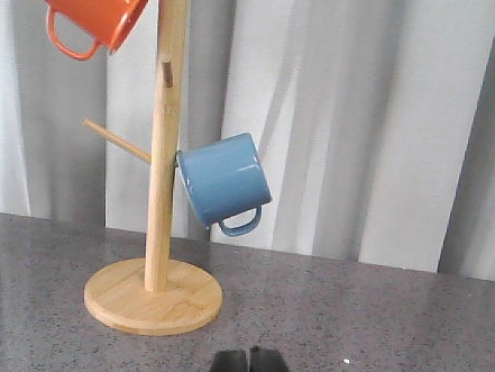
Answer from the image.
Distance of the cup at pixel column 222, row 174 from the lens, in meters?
0.465 m, roughly.
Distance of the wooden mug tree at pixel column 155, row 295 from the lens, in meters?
0.525 m, roughly.
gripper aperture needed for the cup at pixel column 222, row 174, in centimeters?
Looks like 6.6 cm.
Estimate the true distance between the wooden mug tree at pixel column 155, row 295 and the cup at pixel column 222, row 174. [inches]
It comes to 5.5 in.
